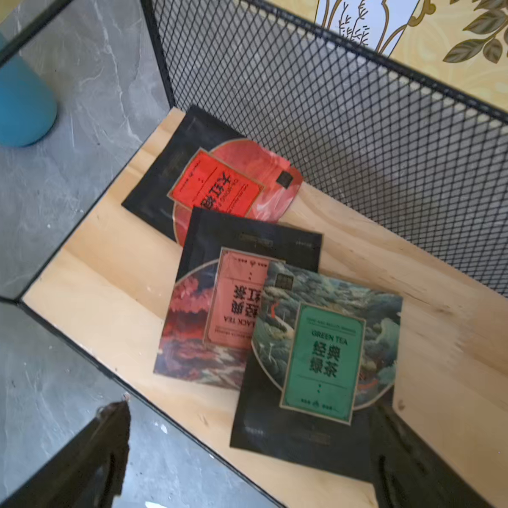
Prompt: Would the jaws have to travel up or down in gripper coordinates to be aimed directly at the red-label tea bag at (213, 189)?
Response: To aim directly at the red-label tea bag at (213, 189), the end effector must shift, in its own frame, up.

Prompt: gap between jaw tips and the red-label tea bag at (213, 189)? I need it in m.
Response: The Euclidean distance from the gripper fingertips to the red-label tea bag at (213, 189) is 0.12 m.

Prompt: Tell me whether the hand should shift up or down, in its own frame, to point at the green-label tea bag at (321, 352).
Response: To aim directly at the green-label tea bag at (321, 352), the end effector must shift, in its own frame, down.

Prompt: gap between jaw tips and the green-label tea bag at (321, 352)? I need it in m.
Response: The Euclidean distance from the gripper fingertips to the green-label tea bag at (321, 352) is 0.07 m.

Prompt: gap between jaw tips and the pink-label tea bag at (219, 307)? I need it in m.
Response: The Euclidean distance from the gripper fingertips to the pink-label tea bag at (219, 307) is 0.07 m.

